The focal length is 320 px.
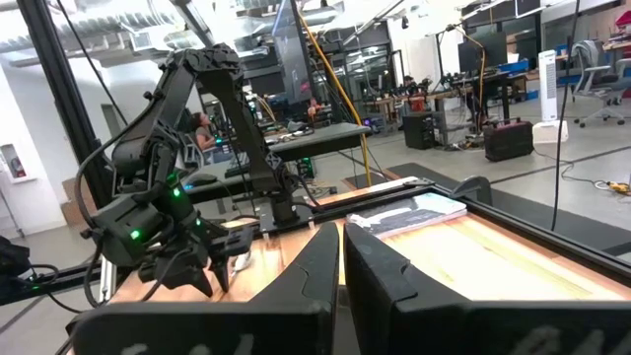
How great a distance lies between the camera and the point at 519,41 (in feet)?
15.409

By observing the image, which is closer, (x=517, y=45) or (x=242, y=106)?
(x=242, y=106)

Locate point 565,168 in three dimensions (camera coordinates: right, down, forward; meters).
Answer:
(2.332, -0.099, 2.941)

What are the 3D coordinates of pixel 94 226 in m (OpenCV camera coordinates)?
(-0.276, 0.059, 0.395)

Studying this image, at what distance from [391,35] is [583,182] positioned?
3.508m

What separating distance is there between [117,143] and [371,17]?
5.223 metres

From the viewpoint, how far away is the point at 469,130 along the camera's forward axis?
4209mm

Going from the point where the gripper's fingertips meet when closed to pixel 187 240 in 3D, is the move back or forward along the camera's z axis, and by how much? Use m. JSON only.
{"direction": "forward", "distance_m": 0.349}

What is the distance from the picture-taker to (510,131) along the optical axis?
3.410 m

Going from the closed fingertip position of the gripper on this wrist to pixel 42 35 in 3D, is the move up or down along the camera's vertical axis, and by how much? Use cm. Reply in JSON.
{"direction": "up", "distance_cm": 29.4}

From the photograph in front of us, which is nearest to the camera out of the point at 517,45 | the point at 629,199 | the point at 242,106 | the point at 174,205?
the point at 174,205

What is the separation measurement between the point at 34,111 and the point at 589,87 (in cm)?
694.2

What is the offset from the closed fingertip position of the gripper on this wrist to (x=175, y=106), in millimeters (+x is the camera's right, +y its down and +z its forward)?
(-218, -126, 365)

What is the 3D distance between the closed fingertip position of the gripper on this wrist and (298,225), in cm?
63.4

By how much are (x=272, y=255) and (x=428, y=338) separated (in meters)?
0.618

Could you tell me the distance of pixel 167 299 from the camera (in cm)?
56.0

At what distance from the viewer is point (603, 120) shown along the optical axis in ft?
13.254

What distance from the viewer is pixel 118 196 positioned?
0.412 meters

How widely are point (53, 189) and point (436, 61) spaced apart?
5754 millimetres

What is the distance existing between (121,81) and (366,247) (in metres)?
5.624

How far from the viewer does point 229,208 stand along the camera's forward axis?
117.5 cm

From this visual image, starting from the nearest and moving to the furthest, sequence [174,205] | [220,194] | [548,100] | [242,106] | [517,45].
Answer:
[174,205] → [242,106] → [220,194] → [548,100] → [517,45]

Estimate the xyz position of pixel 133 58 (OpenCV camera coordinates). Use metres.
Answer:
(-2.613, -1.729, 4.557)

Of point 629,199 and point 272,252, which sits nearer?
point 272,252

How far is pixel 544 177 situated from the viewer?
2.784m

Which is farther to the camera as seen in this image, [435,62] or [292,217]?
[435,62]

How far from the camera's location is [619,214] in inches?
79.78
